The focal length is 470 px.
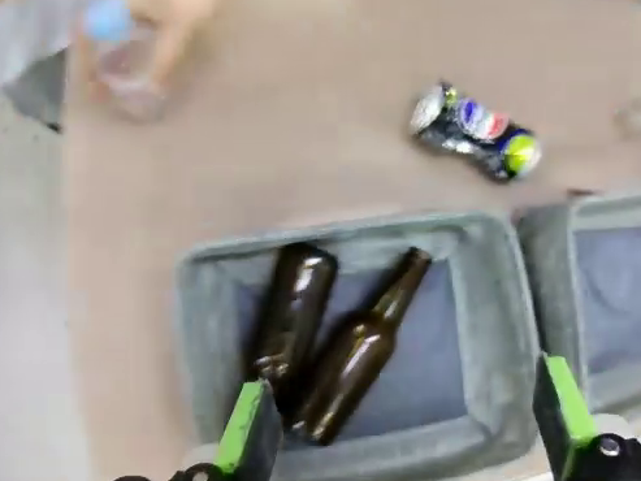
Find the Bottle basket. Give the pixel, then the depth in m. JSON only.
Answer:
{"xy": [489, 319], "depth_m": 0.426}

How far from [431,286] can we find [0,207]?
1347 millimetres

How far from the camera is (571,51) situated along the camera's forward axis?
532mm

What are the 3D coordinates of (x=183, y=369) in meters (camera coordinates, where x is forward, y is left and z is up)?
(0.343, 0.105, -0.099)

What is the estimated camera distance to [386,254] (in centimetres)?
44.4

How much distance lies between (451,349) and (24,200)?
131.7cm

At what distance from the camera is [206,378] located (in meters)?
0.370

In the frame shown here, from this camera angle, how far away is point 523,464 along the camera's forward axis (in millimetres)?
437

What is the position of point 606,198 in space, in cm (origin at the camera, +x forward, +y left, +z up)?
(39.7, -27.6, 4.3)

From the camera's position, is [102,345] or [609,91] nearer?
[102,345]

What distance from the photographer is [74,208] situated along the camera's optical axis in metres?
0.433

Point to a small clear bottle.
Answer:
(124,60)

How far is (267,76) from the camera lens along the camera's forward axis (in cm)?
47.6

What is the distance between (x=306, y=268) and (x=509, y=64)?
14.22 inches

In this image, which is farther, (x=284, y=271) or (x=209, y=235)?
(x=209, y=235)

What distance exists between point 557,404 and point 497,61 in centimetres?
50.3

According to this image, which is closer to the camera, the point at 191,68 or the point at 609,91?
the point at 191,68

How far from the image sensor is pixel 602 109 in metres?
0.522

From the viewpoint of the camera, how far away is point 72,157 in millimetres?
442

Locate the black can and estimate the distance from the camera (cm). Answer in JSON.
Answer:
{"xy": [475, 130], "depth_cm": 44.8}
